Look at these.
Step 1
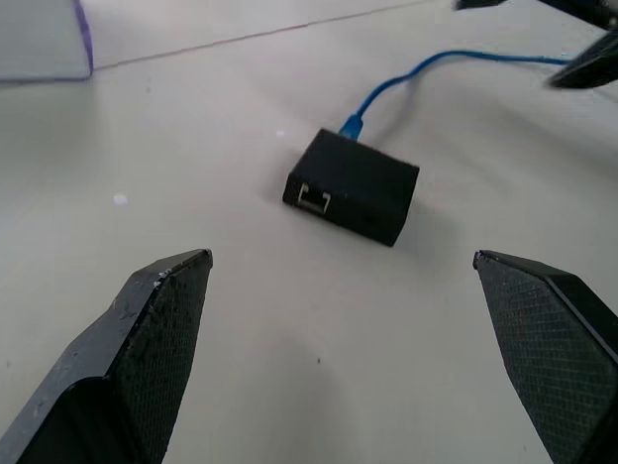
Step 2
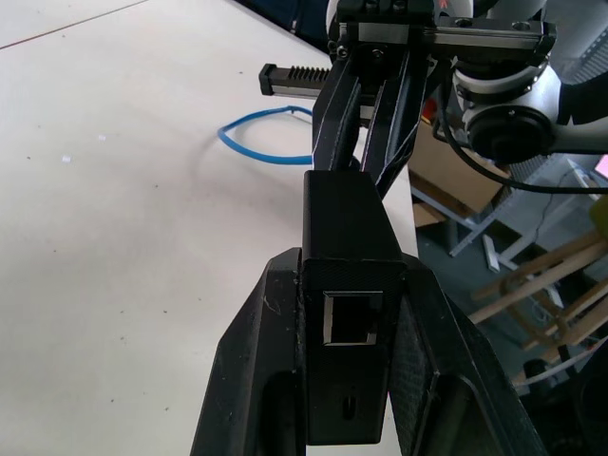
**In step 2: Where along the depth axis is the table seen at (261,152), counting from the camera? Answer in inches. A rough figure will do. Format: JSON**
{"result_in": 14}

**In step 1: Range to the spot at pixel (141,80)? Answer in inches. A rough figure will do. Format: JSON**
{"result_in": 9}

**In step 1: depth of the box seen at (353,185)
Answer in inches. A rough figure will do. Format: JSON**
{"result_in": 7}

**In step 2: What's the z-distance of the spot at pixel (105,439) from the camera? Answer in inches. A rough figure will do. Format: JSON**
{"result_in": 6}

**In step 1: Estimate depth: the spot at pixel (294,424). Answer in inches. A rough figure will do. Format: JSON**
{"result_in": 4}

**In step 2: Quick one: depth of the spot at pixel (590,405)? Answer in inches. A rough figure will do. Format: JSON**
{"result_in": 10}

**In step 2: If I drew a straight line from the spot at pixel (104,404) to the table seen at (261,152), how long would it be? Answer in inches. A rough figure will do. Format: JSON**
{"result_in": 9}

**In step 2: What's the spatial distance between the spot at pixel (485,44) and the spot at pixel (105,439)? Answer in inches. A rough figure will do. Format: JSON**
{"result_in": 9}

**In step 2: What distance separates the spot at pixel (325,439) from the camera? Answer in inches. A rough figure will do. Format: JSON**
{"result_in": 3}

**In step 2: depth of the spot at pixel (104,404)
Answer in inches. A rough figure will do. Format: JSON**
{"result_in": 6}

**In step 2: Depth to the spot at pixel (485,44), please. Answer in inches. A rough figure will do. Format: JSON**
{"result_in": 6}

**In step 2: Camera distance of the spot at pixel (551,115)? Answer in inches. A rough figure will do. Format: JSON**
{"result_in": 10}

